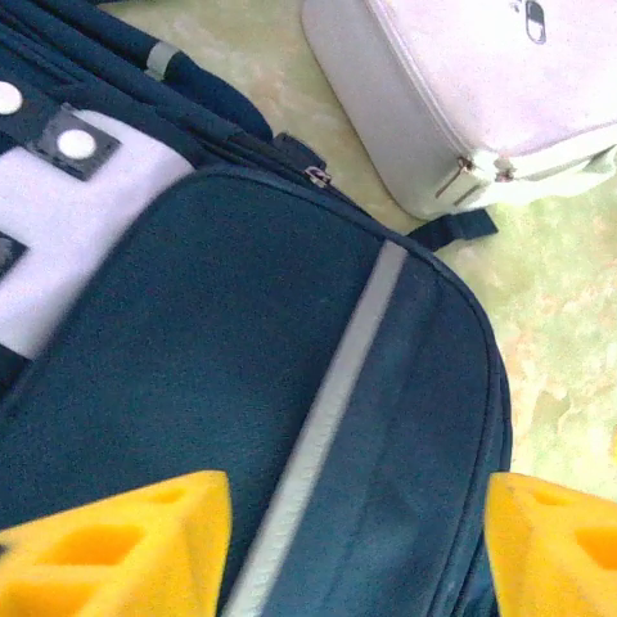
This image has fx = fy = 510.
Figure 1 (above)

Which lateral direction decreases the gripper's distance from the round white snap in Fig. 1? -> Left
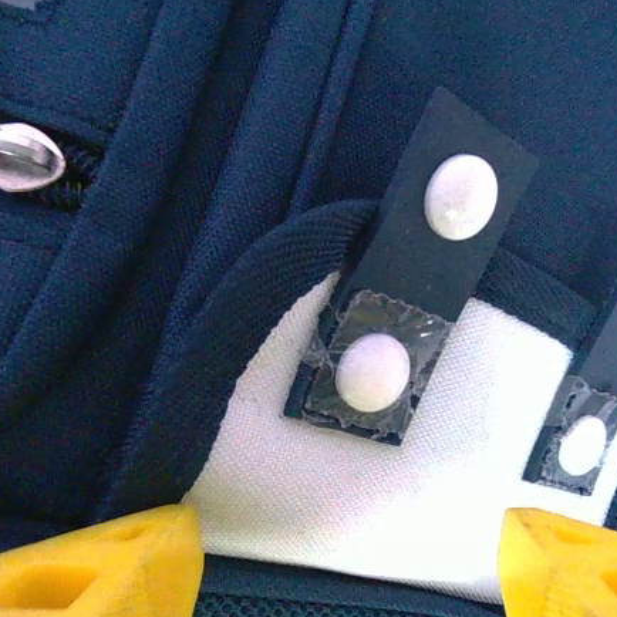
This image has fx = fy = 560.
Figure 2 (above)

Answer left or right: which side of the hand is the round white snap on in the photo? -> Right
